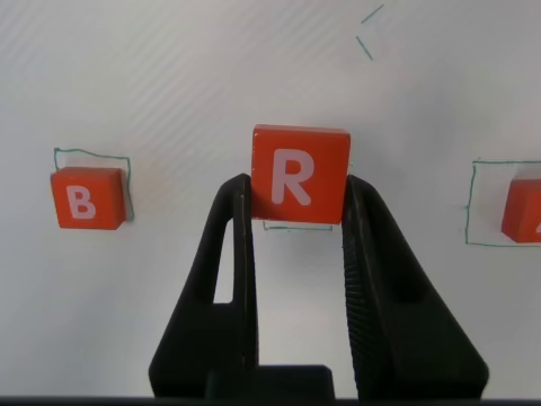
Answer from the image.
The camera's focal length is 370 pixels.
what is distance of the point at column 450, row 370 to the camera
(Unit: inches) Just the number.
2.6
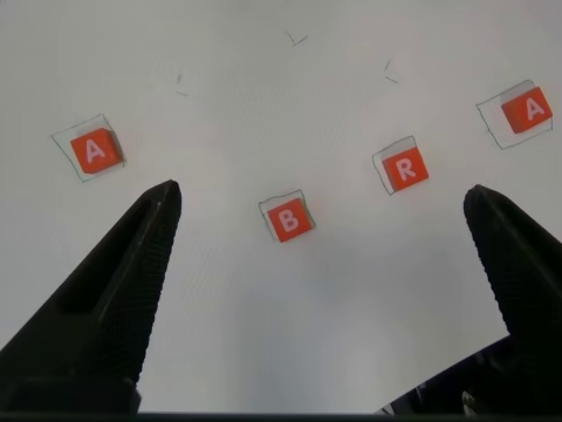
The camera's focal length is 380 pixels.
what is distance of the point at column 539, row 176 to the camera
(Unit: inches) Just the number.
13.3
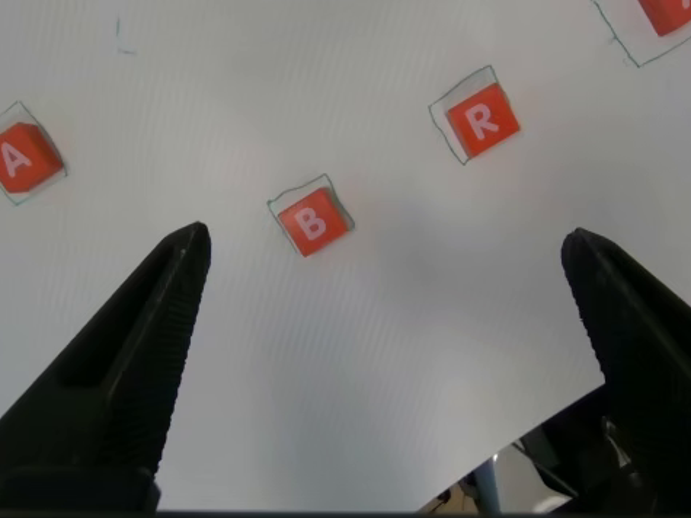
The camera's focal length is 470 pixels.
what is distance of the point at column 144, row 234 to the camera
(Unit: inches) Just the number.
11.3
